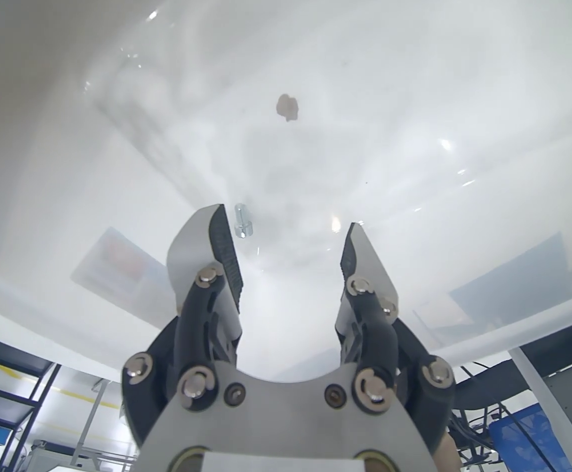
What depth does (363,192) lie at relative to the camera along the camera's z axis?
16.6 centimetres

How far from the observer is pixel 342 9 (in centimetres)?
10.2

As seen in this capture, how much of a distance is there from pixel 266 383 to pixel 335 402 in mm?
18

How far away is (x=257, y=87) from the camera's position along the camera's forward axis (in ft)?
0.393

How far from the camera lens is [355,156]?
0.490ft

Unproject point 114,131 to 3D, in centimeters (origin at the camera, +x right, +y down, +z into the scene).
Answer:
(-9.6, -5.8, 12.5)

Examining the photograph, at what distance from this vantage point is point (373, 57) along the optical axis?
11.6 centimetres

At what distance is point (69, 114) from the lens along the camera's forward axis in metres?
0.116

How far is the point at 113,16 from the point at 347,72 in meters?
0.112

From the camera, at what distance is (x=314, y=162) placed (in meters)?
0.149

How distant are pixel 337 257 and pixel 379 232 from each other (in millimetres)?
39

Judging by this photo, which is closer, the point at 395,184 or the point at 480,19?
the point at 480,19

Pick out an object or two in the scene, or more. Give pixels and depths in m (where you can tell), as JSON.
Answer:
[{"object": "clear tray", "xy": [32, 284]}, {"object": "small bolt", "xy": [243, 220], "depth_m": 0.170}]

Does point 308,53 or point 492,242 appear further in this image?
point 492,242

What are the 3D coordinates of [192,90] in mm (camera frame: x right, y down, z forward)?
(-48, -75, 117)

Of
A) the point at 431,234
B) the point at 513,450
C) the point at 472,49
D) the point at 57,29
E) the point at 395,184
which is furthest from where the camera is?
the point at 513,450

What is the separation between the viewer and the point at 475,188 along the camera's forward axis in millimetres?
172

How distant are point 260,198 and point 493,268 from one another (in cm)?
23.8
